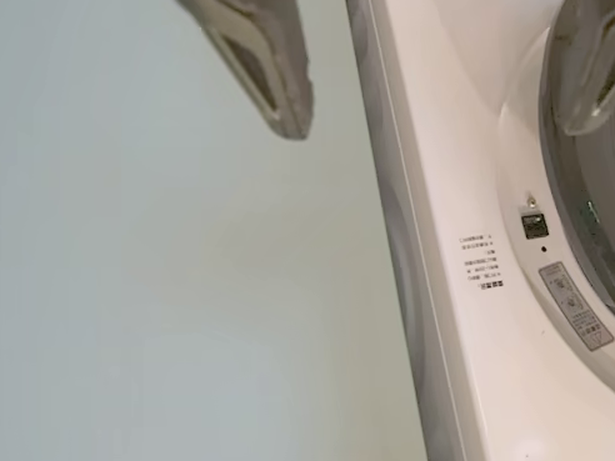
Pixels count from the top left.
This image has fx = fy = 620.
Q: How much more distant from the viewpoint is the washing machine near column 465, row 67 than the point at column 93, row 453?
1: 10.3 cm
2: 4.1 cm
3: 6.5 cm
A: 1
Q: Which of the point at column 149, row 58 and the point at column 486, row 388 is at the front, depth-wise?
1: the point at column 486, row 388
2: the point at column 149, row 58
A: 1
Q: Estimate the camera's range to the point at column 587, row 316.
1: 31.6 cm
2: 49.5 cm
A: 2
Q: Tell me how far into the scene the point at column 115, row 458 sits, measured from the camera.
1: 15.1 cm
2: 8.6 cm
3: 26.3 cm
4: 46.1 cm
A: 4
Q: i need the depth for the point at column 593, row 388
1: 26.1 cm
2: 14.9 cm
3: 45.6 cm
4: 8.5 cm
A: 3
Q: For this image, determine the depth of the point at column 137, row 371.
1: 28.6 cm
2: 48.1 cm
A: 2
